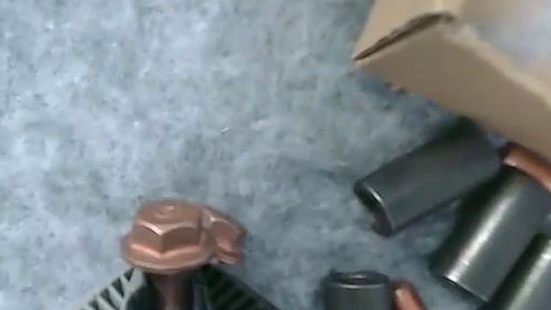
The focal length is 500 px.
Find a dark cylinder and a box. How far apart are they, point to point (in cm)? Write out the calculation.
Dark cylinder: at (438, 172), depth: about 12.1 cm
Box: at (462, 32), depth: about 9.3 cm
Gap across the image: about 2.5 cm
Depth gap = 12.1 - 9.3 = 2.8 cm
Straight-line distance = sqrt(gap across the image^2 + depth gap^2) = sqrt(2.5^2 + 2.8^2) = 3.8 cm
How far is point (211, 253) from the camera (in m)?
0.11
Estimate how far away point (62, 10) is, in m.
0.12
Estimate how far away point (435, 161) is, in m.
0.12
